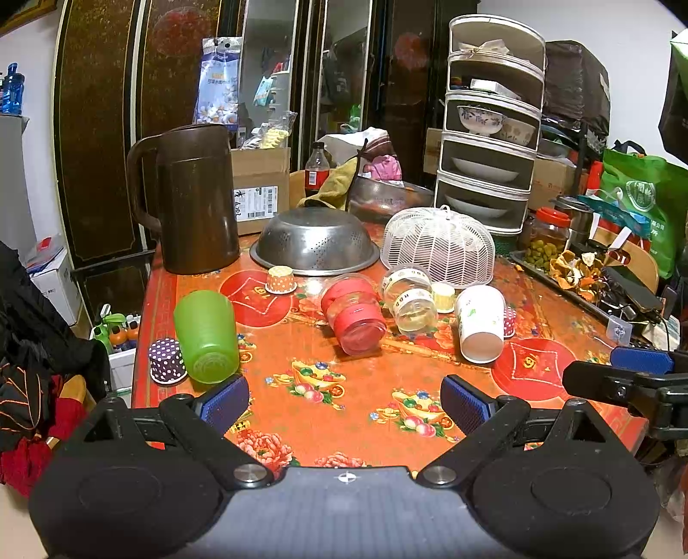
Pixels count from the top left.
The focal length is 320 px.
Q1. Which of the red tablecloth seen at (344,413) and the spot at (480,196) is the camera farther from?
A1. spot at (480,196)

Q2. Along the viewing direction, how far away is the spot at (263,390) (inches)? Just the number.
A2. 12.1

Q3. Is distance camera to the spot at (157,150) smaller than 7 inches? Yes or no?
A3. No.

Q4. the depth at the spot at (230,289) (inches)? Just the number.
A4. 18.6

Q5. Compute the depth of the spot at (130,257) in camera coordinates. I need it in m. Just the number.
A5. 0.980

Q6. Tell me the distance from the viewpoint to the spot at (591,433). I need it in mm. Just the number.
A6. 70

